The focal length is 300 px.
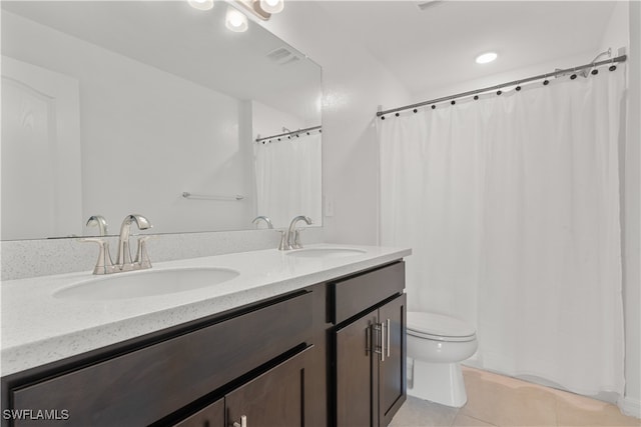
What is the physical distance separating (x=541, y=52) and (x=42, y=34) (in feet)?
9.44

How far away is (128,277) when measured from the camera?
2.75 ft

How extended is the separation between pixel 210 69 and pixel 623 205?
7.12ft

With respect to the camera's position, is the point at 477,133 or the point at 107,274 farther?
the point at 477,133

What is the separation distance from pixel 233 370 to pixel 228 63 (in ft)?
4.05

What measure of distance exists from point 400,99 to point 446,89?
0.48 m

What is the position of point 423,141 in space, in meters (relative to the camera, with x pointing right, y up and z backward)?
(0.75, 0.53, -2.17)

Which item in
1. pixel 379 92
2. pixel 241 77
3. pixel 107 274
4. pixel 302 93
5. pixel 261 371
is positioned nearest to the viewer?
pixel 261 371

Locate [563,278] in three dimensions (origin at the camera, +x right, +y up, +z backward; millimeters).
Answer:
(1386, -372, -1695)

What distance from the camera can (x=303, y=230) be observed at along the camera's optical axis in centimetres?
172

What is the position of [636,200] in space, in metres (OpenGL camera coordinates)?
(1.61, 0.07, -1.51)

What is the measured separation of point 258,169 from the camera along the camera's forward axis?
4.80 ft

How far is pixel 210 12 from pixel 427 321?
194cm

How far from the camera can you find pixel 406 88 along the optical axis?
112 inches

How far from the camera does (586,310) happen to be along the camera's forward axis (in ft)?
5.39

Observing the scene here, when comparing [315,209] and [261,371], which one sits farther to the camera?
[315,209]

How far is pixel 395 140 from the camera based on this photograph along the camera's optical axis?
227cm

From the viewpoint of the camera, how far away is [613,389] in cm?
160

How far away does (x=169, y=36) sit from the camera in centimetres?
112

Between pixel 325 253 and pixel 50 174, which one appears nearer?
pixel 50 174

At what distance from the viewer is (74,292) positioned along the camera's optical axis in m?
0.73

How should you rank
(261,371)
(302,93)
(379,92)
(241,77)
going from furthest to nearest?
(379,92), (302,93), (241,77), (261,371)

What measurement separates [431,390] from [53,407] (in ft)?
5.87
